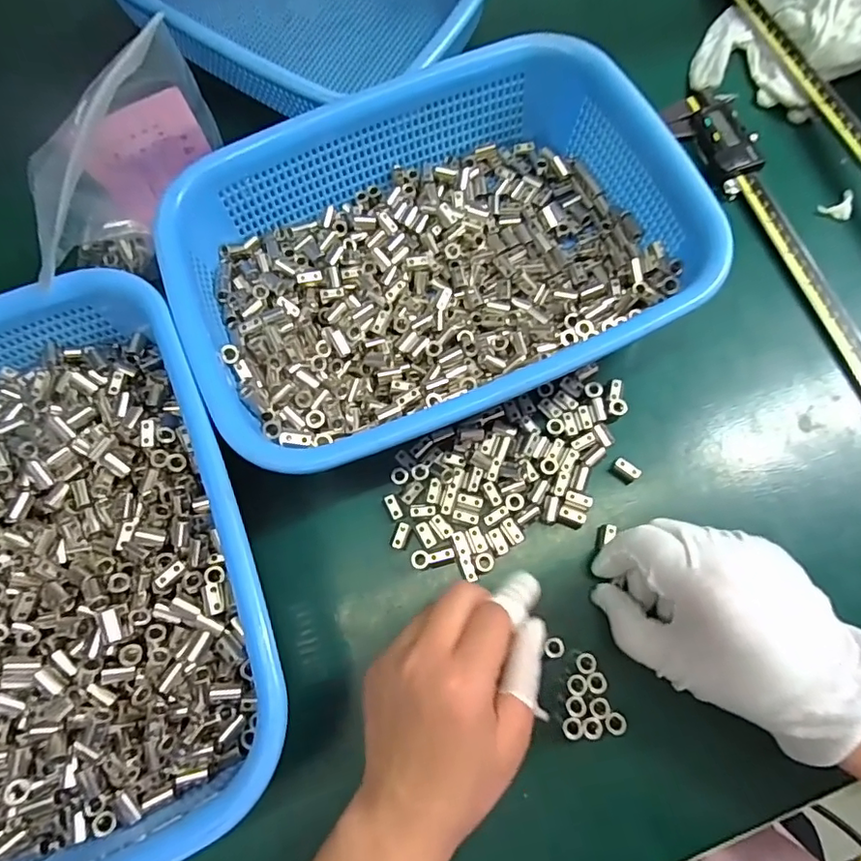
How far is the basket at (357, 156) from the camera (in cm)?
32.3
